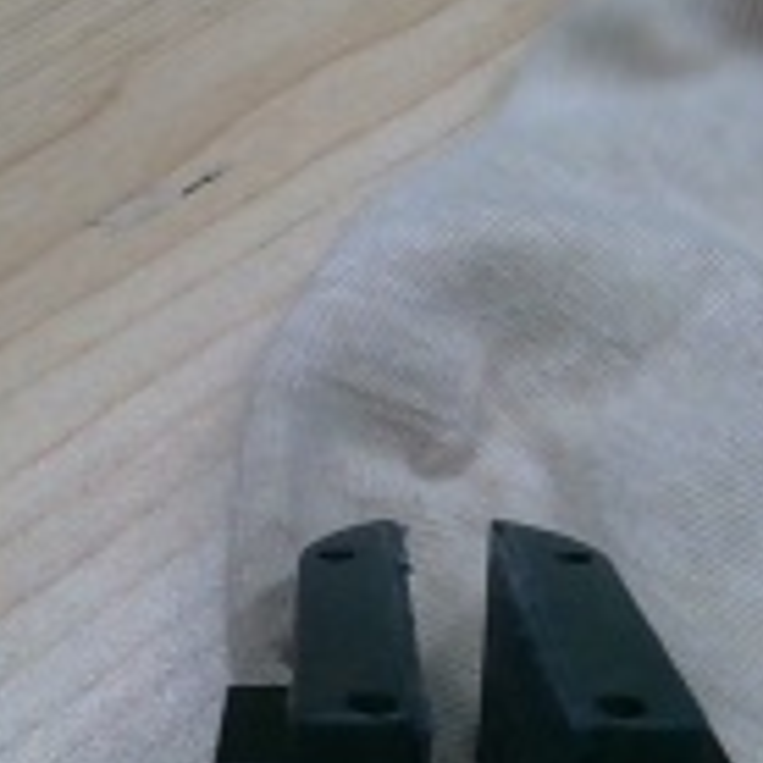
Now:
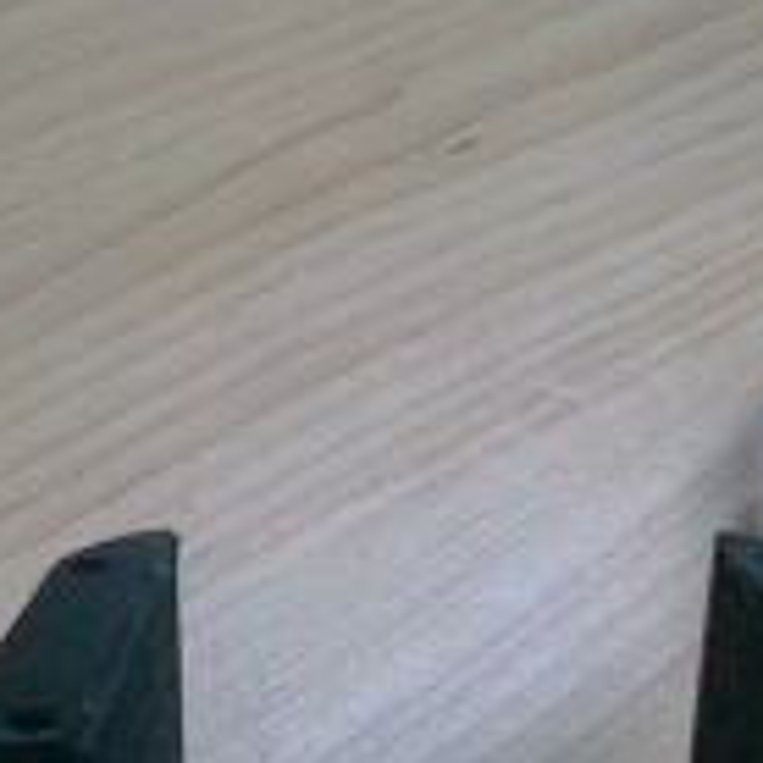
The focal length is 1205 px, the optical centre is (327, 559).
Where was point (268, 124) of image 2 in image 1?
out of view
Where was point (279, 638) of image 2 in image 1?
out of view
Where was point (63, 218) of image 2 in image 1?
out of view
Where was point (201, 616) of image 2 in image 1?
out of view
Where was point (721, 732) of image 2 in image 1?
on the gripper
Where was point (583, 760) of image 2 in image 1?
out of view
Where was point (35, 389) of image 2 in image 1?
out of view
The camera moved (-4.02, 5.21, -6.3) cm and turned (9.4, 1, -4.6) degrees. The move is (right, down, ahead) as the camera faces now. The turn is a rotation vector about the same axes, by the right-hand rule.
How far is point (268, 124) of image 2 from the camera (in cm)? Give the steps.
In image 1: out of view, so can't triangulate
Estimated depth ≈ 22.0 cm
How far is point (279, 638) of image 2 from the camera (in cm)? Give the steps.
In image 1: out of view, so can't triangulate
Estimated depth ≈ 15.1 cm
